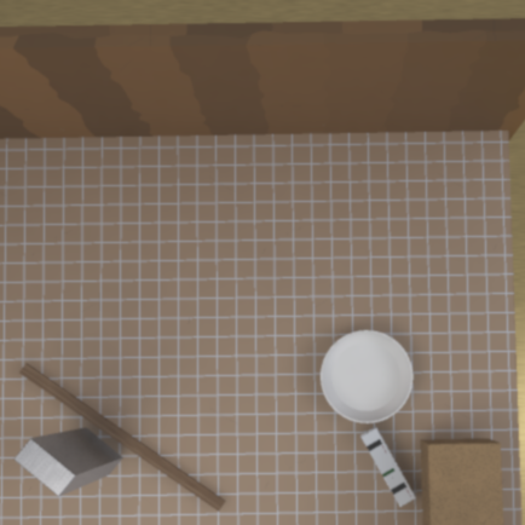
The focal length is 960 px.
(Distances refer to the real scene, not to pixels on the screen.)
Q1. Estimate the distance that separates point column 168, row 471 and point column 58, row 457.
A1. Around 20.7 centimeters.

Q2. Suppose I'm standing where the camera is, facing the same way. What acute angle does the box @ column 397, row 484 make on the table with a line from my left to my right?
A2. Around 61 degrees.

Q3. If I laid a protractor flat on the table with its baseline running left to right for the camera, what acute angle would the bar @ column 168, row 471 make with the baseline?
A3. Around 34 degrees.

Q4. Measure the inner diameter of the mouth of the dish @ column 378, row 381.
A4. Around 10.2 centimeters.

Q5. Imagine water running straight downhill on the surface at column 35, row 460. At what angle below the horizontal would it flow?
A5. Around 0 degrees.

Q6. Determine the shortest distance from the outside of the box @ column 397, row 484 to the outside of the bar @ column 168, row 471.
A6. Around 17.1 centimeters.

